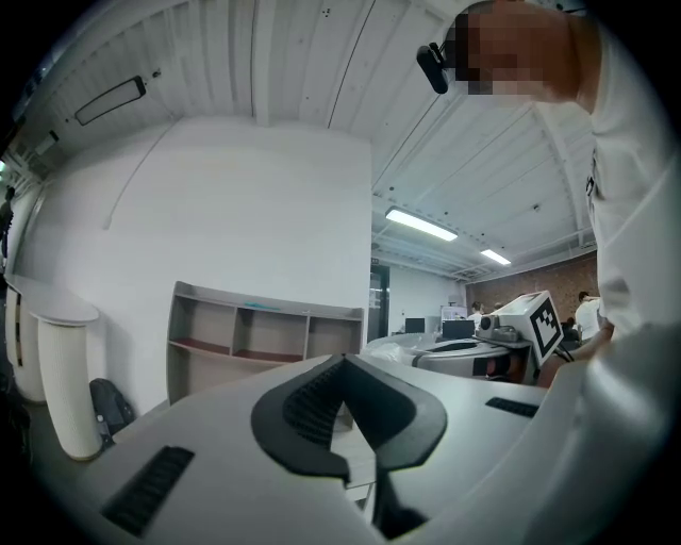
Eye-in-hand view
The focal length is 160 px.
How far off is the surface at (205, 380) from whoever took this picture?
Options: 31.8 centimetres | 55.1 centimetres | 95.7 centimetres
55.1 centimetres
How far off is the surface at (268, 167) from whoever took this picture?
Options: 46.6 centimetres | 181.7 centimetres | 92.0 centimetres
92.0 centimetres
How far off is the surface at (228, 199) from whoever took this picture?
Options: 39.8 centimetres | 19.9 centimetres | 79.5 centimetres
79.5 centimetres
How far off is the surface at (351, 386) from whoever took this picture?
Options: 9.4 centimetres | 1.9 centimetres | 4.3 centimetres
9.4 centimetres
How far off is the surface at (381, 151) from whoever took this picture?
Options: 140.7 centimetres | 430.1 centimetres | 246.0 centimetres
140.7 centimetres
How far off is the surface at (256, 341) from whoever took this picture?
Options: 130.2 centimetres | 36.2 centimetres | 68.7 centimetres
68.7 centimetres
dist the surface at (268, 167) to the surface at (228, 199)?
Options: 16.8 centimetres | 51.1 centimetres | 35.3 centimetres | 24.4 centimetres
35.3 centimetres
